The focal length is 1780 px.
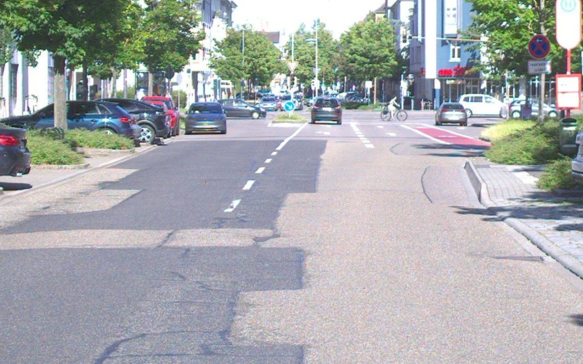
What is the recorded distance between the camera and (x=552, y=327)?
1182 centimetres

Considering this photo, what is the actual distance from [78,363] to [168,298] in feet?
10.0

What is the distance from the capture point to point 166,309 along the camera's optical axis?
12.4 m

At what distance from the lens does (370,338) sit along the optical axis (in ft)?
36.1

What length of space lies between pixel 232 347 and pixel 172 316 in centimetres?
134

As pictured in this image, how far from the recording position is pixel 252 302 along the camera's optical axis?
1302 centimetres

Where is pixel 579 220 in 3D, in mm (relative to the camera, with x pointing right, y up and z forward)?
(3442, -452, 21192)

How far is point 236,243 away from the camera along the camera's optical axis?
58.6ft

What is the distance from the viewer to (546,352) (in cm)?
1069

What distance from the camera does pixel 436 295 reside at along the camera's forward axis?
13453 mm

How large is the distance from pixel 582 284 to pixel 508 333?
345cm

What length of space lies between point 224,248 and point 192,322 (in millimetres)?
5411

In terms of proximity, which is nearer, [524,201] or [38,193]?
[524,201]

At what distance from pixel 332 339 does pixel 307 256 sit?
5.37 metres

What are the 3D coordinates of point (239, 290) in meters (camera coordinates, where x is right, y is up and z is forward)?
(-0.40, -0.83, 13.74)

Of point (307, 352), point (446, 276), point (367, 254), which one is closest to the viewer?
point (307, 352)

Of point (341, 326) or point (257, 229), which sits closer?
point (341, 326)

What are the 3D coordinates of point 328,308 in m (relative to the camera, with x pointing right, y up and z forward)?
(0.26, -0.88, 12.56)

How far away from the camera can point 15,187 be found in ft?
91.2

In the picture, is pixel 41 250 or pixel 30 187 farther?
pixel 30 187

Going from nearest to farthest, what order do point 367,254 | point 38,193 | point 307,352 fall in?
point 307,352 < point 367,254 < point 38,193

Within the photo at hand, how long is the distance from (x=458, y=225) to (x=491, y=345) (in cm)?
966

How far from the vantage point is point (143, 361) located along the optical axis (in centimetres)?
1008
